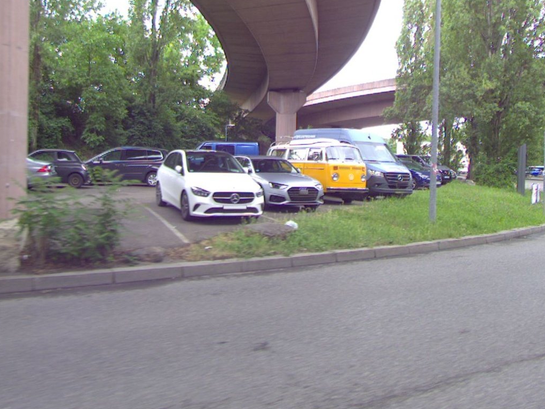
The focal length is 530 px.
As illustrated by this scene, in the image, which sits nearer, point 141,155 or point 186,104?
point 141,155

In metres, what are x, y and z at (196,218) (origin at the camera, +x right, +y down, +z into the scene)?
(-1.69, 0.29, 11.49)

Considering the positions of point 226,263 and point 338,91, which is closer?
point 226,263

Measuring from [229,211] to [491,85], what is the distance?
29361 millimetres

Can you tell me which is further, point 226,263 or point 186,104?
point 186,104

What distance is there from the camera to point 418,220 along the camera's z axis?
13289mm

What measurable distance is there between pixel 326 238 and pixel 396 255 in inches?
52.7

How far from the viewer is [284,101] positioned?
51.6 metres

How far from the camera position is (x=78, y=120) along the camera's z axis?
1405 inches

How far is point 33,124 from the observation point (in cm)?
2965

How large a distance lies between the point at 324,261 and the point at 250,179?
126 inches

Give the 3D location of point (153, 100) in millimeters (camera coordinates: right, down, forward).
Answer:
(-9026, -7542, 38806)

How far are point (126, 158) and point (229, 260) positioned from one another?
15.7 metres

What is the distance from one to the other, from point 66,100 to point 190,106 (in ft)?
49.3

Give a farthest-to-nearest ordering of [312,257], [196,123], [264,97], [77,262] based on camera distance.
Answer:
[264,97] > [196,123] > [312,257] > [77,262]

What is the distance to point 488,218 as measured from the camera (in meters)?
15.6

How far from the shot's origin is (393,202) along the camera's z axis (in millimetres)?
15320

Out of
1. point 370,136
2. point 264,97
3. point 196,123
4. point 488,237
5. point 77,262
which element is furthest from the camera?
point 264,97

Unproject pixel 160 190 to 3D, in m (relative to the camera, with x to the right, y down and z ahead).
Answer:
(-2.95, -0.36, 13.64)

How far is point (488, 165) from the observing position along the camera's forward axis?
119 ft

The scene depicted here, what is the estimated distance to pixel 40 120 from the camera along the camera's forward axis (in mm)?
30486

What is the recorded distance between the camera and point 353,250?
10169 millimetres

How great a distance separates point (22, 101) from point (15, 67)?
66cm
